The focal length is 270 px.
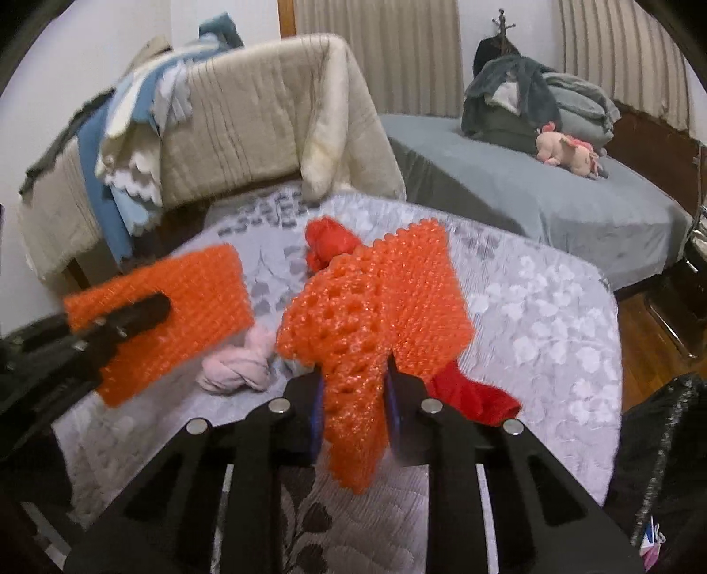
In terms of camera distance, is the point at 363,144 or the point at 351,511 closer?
the point at 351,511

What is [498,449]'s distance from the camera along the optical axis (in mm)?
60

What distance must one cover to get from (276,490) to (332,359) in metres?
0.052

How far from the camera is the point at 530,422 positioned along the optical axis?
5.60 inches

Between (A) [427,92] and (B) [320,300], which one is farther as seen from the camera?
(A) [427,92]

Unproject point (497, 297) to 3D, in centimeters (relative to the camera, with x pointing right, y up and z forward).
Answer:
(13.7, -0.8, 23.6)

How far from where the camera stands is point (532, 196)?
498 mm

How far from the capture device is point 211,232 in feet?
1.260

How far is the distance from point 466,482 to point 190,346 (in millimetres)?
166

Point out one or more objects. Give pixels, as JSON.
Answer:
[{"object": "dark bag", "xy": [663, 463]}]

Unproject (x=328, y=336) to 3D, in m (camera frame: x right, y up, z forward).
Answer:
(-0.010, -0.018, 0.099)

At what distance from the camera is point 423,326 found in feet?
0.464

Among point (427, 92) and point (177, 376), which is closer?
point (177, 376)

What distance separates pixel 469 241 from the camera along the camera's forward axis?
0.996 feet

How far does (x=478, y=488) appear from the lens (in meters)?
0.044

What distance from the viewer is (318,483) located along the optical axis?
0.432 ft

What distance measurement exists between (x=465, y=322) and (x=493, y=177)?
616 mm

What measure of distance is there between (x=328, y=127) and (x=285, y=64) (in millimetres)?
154
